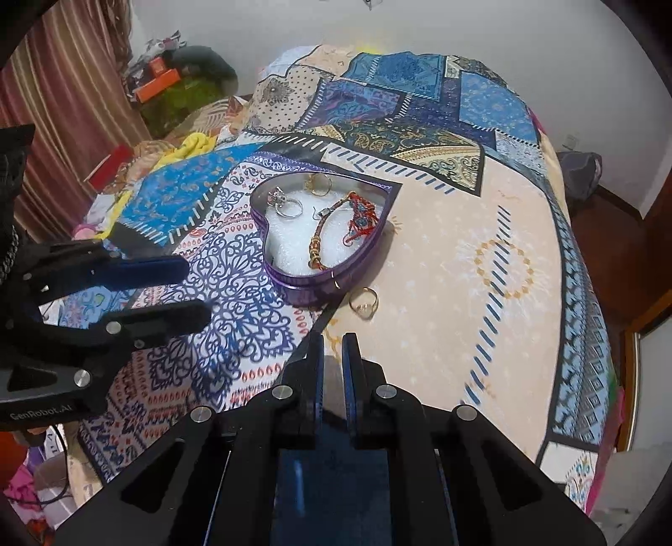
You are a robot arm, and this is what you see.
Give me the direct distance from point [473, 102] to point [281, 177]. Use cm. Return JSON.
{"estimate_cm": 56}
Find the distance between point [281, 177] and the camera. Use cm. Return JSON.
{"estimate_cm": 19}
Tell me how far into the scene point [142, 427] sits, measured from the camera. Use cm. Return JSON.
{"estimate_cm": 12}
Need depth of point [473, 102] from the camera. Use cm. Return JSON.
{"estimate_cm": 43}
Answer this for the image: point [372, 253] closer to the camera than point [454, 420]? Return JSON.
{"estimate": false}
What's the z-distance of point [397, 304] from the camera in cm? Return JSON.
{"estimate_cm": 16}
Distance from point [454, 420] to point [397, 304] in cm? Return JSON.
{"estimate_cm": 10}
